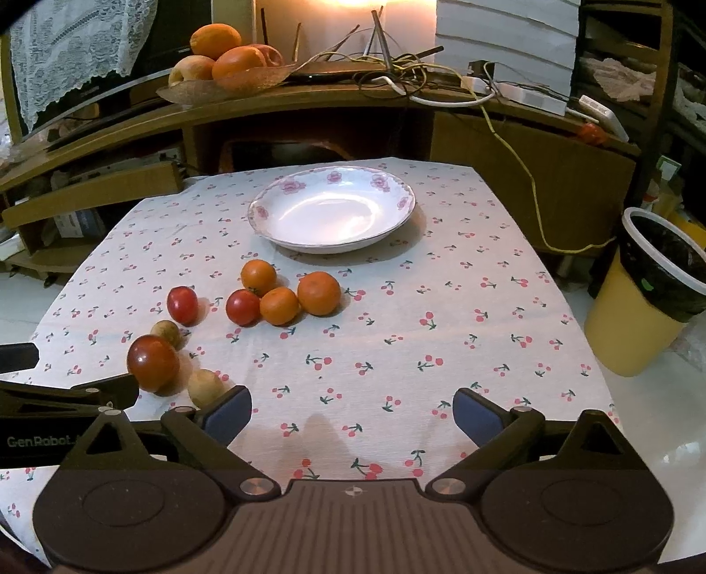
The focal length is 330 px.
Is the orange fruit located at (317,292) or is the yellow bin located at (626,331) the farther one from the camera? Tell me briefly.
Answer:
The yellow bin, by depth.
I'm wondering how far the orange fruit located at (317,292) is from the white floral plate located at (336,208). (Unit: m) Tell me briefly.
Answer:
About 0.164 m apart.
What does the orange fruit located at (317,292) measure across in m? Tell me briefly.
Answer:
Probably around 0.034 m.
Which is further off, the dark red round fruit located at (243,303) or the white floral plate located at (336,208)? Answer in a sentence.
Answer:
I think the white floral plate.
